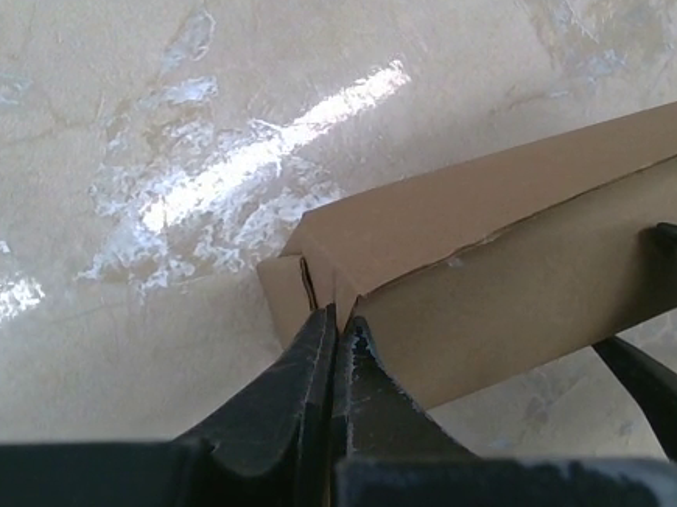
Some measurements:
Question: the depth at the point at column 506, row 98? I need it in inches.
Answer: 11.0 in.

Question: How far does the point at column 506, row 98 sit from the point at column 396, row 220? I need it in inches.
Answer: 6.0 in.

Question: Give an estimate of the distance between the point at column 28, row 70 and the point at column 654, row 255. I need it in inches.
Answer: 9.2 in.

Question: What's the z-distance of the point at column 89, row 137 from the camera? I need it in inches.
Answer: 9.3 in.

